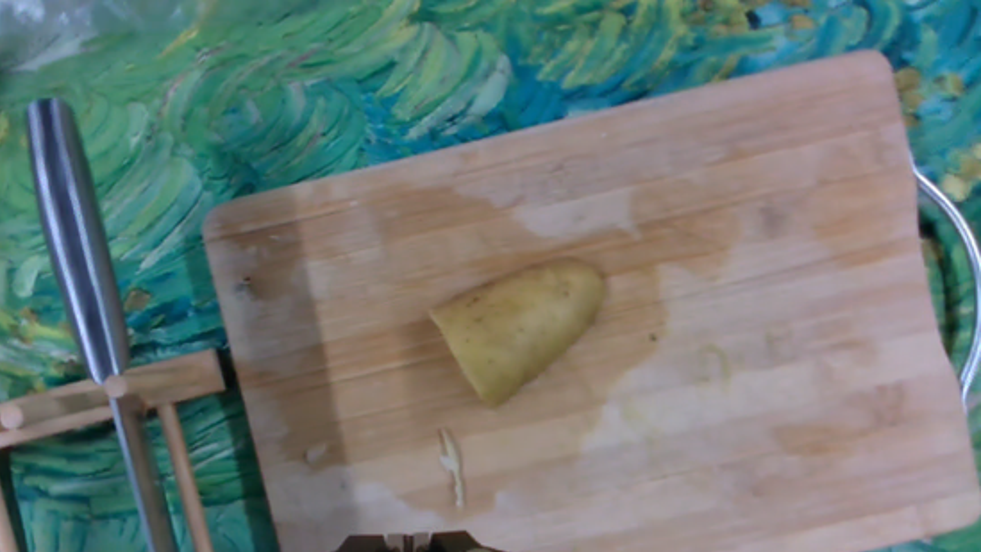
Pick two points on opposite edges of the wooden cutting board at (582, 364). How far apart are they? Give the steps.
True size ≈ 31.7 cm
Edge pixels: (256, 440), (927, 285)
Apparent size = √((927 − 256)² + (440 − 285)²) = 689 px
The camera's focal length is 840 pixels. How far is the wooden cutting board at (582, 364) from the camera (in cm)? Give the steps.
Distance = focal length × true size / apparent size = 840 × 31.7 / 689 = 38.6 cm
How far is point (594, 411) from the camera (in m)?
0.39
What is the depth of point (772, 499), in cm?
39.1
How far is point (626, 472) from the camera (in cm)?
39.1
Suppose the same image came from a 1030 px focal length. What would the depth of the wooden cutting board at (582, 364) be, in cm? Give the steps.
Distance = focal length × true size / apparent size = 1030 × 31.7 / 689 = 47.4 cm
